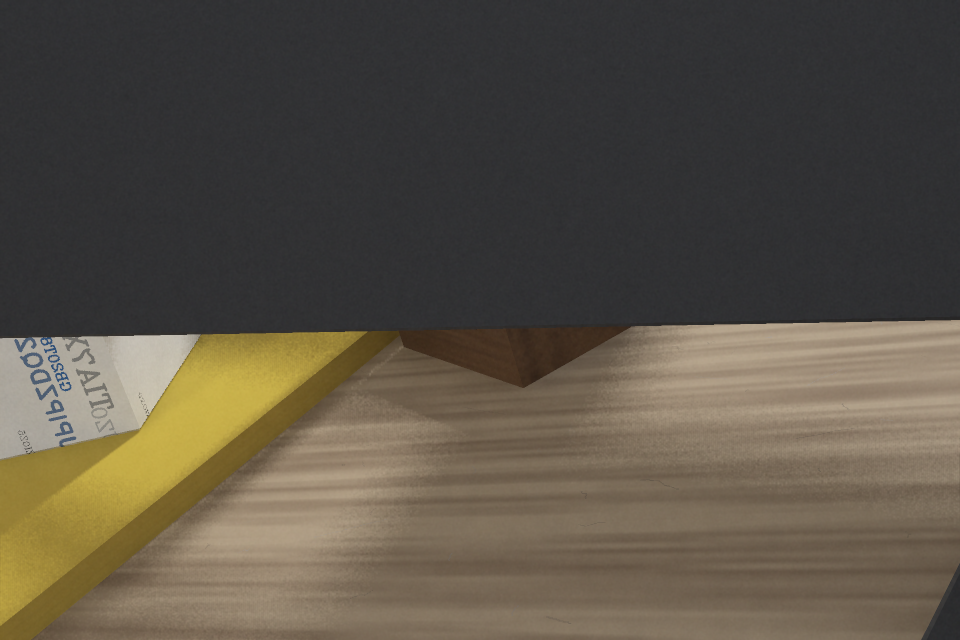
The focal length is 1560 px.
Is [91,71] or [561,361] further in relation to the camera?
[561,361]

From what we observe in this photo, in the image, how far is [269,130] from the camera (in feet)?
0.80

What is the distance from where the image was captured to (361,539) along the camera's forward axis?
0.36 m

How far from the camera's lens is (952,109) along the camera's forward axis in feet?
0.60

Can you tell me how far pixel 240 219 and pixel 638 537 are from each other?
0.12m

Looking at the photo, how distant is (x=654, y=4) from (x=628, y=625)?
0.14m

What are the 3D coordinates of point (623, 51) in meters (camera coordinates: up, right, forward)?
(0.035, 0.019, 0.203)

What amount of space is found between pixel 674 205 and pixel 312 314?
0.07m

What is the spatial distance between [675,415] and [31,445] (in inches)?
7.36

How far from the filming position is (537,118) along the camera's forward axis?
215mm

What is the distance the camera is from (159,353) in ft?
1.50

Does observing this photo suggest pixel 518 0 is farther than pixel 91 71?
No

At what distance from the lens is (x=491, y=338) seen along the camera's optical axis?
16.16 inches

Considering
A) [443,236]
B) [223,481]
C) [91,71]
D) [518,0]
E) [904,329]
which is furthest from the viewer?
[223,481]

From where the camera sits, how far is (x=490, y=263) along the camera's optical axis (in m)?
0.23

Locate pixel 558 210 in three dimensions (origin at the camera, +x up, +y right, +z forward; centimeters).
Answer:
(1.5, 1.1, 22.1)

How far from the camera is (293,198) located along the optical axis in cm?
24.6

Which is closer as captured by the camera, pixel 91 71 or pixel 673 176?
pixel 673 176

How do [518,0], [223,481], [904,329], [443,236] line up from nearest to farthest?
[518,0] < [443,236] < [904,329] < [223,481]

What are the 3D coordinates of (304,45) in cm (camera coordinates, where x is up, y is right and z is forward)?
(4.0, -2.6, 23.1)

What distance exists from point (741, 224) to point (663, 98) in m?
0.02

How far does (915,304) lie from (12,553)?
25.9cm

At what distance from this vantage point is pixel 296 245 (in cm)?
25.1
